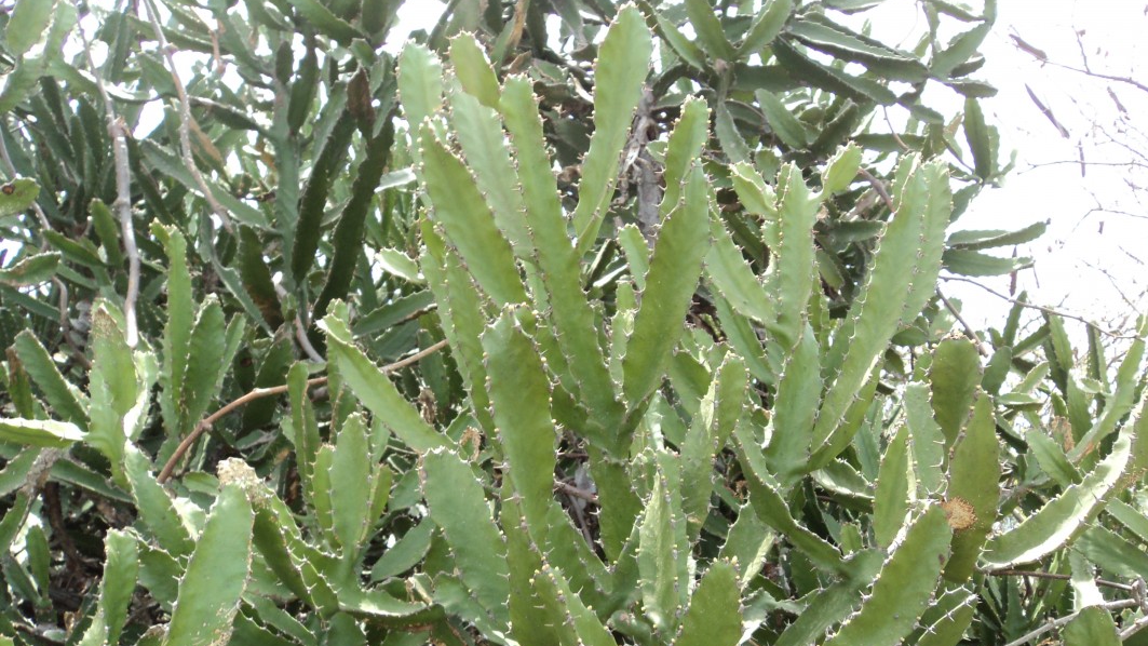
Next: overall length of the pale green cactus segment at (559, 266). 0.247 meters.
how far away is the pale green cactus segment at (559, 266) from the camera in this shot 1.020 meters.
